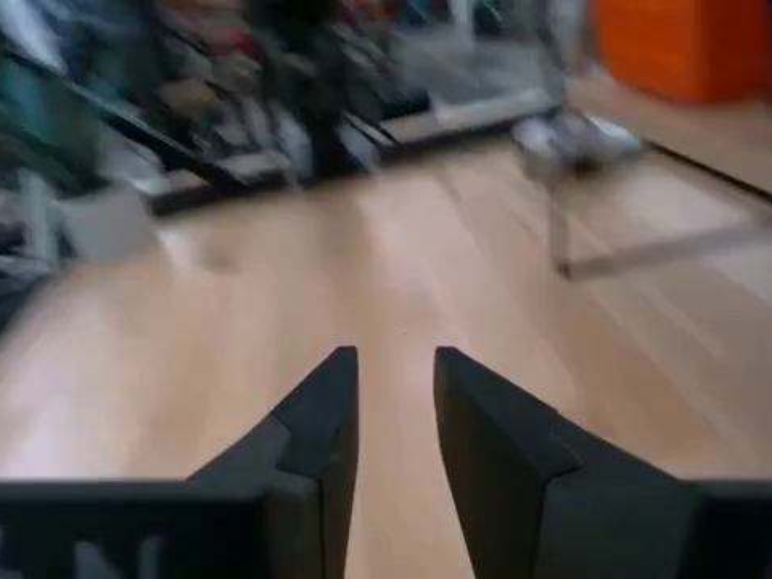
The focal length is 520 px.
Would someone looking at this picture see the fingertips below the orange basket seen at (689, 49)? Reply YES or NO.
YES.
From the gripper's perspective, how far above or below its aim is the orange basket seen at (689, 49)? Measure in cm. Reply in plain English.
In end-effector coordinates, the vertical delta from the gripper's pointing axis to the orange basket is 7.7 cm up.
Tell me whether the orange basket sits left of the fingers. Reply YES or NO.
NO
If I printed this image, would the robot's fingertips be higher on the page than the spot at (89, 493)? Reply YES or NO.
YES.
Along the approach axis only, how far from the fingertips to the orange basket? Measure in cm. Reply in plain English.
Moving straight along its axis, the tool tip reaches the level of the orange basket after 17.2 cm.
